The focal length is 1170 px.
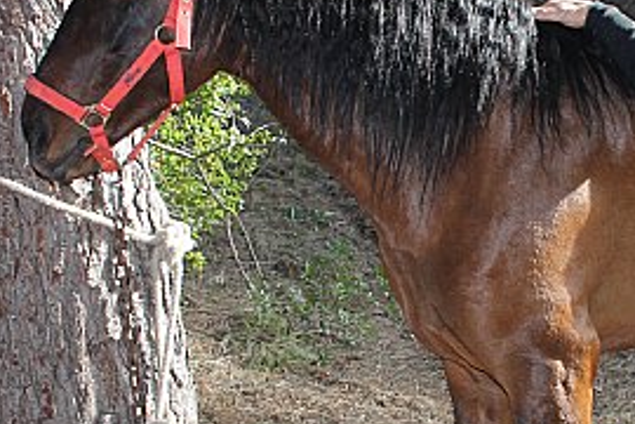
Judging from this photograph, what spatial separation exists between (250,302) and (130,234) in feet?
12.9

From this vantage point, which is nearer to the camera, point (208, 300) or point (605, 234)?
point (605, 234)

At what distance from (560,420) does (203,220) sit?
6.75 feet

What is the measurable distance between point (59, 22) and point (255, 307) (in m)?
3.87

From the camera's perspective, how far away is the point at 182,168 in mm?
4268

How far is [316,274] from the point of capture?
6965 millimetres

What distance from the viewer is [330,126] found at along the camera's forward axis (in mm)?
2874

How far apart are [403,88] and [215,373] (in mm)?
3286

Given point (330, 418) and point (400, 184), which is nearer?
point (400, 184)

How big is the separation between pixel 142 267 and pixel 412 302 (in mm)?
700

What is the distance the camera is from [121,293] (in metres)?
3.03

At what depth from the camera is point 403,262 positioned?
117 inches

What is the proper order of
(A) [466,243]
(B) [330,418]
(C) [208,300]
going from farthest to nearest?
(C) [208,300], (B) [330,418], (A) [466,243]

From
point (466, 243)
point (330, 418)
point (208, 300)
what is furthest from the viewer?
point (208, 300)

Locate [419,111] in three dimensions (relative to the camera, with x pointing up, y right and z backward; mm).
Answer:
(243, 250, -2849)

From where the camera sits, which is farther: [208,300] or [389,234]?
[208,300]

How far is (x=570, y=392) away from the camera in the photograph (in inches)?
112

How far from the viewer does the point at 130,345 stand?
9.98ft

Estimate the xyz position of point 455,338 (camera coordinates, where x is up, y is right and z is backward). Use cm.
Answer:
(-32, 35, -293)

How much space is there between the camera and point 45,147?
266cm

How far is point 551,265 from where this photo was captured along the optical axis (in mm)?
2824

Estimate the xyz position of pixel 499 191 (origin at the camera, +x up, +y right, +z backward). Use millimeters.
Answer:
(49, 446, -2841)

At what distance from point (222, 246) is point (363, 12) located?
519 centimetres
